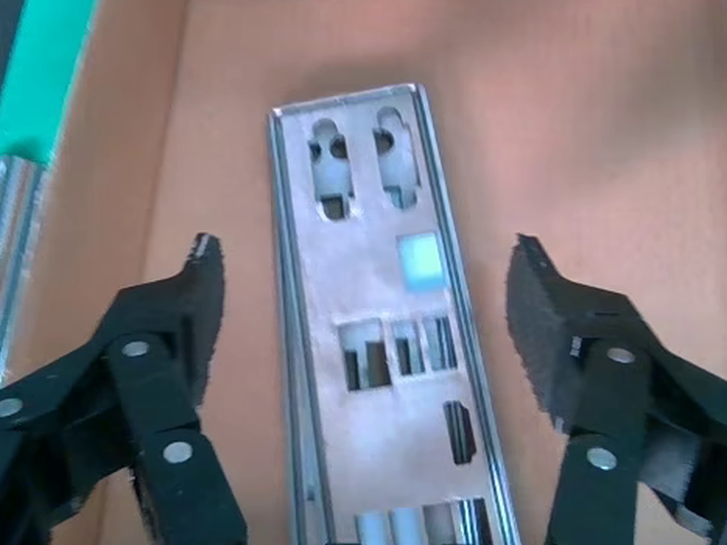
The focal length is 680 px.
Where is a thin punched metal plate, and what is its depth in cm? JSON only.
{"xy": [399, 478], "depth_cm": 21.1}
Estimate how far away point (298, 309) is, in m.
0.23
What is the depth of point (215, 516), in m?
0.08
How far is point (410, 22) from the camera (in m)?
0.27
